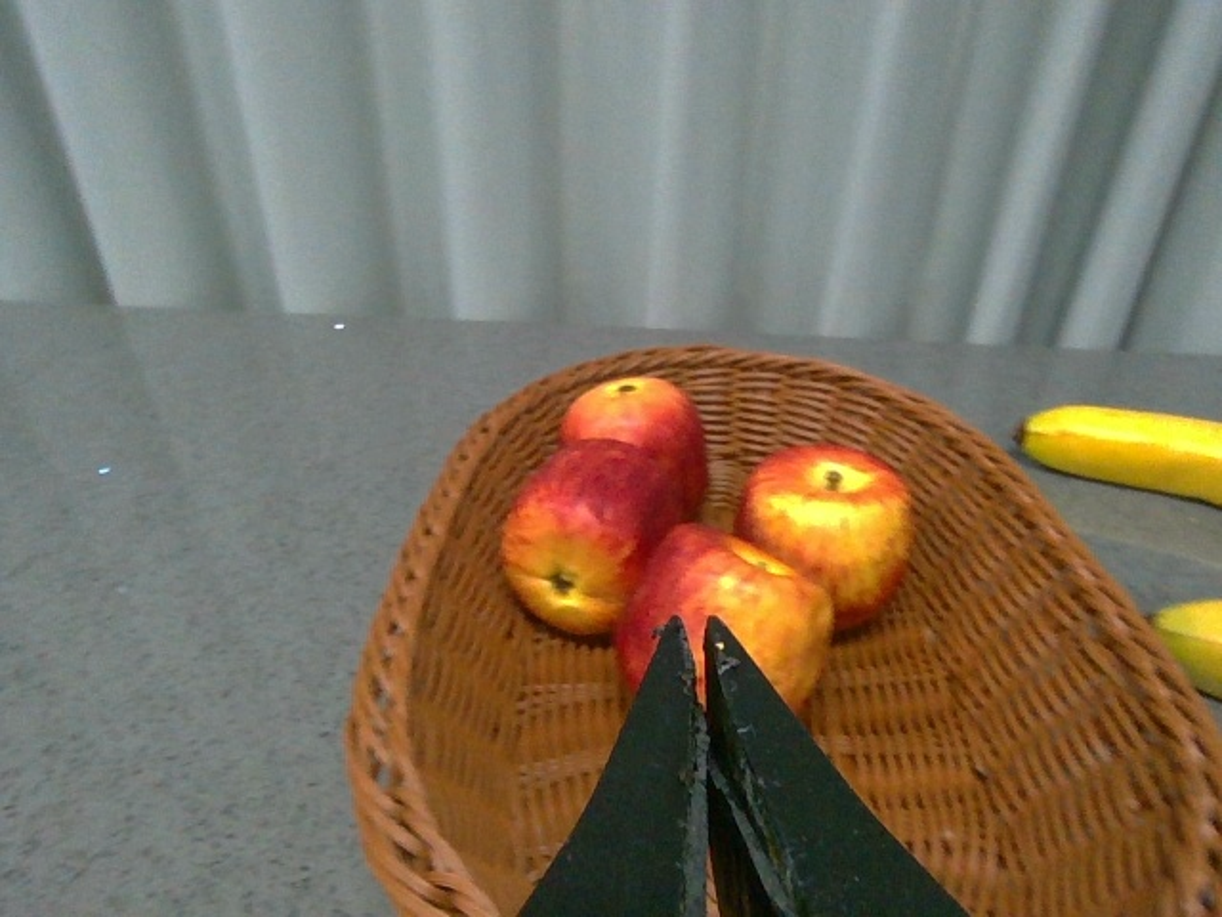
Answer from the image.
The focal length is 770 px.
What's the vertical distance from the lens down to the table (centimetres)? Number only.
22.5

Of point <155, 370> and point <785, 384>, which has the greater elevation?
point <785, 384>

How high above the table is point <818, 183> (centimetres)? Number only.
11.7

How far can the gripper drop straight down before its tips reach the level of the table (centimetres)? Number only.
15.5

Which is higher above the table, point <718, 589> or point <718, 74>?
point <718, 74>

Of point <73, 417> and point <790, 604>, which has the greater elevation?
point <790, 604>

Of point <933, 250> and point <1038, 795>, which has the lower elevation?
point <1038, 795>

